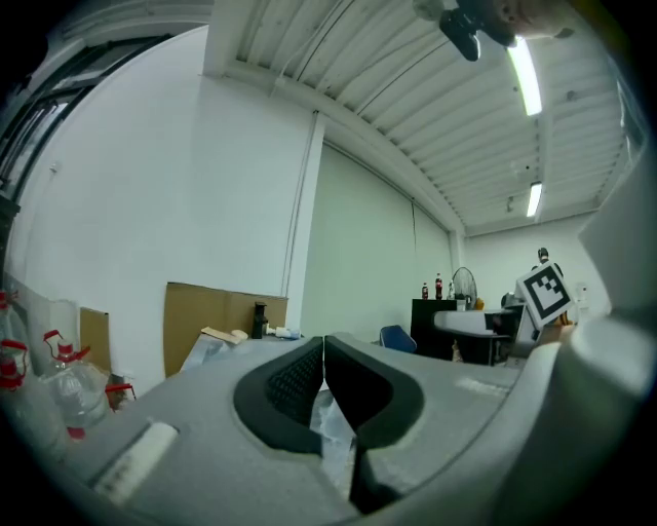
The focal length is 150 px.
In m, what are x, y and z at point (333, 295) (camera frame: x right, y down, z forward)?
(0.050, 0.270, 1.216)

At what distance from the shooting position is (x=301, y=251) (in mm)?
903

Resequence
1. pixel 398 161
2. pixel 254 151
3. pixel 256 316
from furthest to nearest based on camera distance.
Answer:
pixel 398 161, pixel 254 151, pixel 256 316

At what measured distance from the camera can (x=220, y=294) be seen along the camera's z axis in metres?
0.636

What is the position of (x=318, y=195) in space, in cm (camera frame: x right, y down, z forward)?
(-6.9, -57.0, 127.6)

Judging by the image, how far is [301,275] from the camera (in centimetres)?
88.1

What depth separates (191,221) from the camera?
2.039 ft

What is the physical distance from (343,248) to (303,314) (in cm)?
64.7

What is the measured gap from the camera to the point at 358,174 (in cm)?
161.4

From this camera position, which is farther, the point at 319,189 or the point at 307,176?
the point at 319,189

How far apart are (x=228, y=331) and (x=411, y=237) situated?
2.278 metres

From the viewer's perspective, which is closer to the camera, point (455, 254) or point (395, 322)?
point (395, 322)

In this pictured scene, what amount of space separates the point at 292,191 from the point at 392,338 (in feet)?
4.295

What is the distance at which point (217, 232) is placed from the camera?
0.691 m

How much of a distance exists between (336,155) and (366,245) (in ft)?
3.345

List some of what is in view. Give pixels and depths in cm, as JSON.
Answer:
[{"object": "white bottle", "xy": [284, 332], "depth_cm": 70.1}]

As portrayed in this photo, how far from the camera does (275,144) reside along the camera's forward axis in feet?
3.046

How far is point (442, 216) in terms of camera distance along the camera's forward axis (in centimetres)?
262.7
